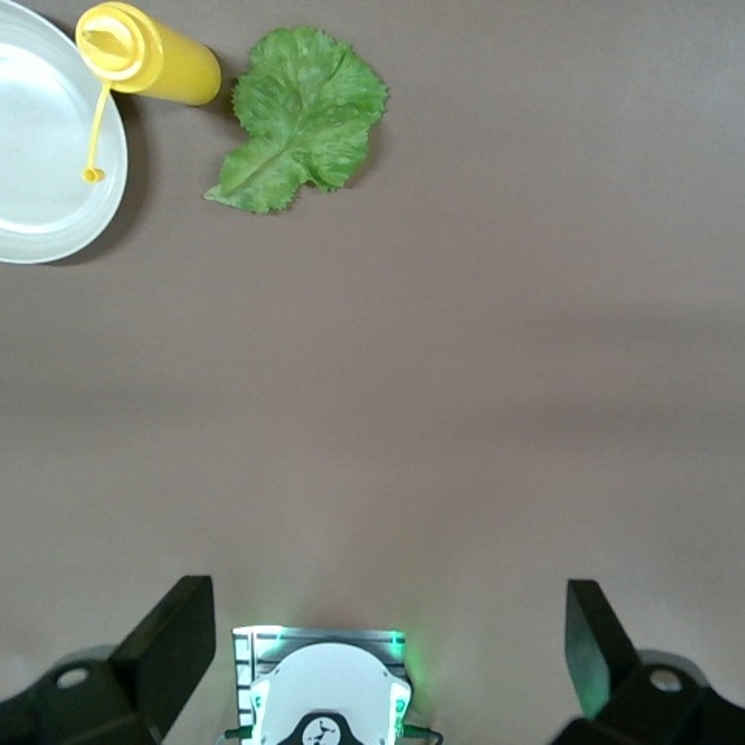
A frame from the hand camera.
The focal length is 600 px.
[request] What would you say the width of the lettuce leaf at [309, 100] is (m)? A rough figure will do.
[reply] 0.11 metres
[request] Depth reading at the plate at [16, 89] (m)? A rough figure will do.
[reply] 0.47 metres
